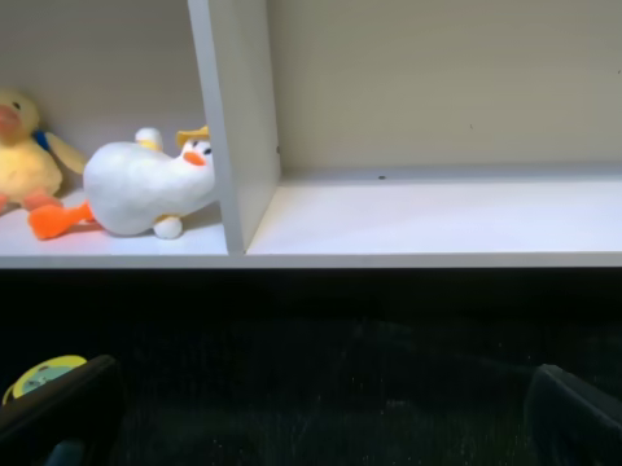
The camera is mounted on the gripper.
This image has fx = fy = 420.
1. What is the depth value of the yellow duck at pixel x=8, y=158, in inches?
17.3
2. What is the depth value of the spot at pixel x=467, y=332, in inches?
13.0
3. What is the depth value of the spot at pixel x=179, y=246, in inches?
14.1
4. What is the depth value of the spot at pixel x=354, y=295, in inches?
14.9
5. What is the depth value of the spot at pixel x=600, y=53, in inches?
16.6
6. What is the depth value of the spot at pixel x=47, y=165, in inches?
18.1
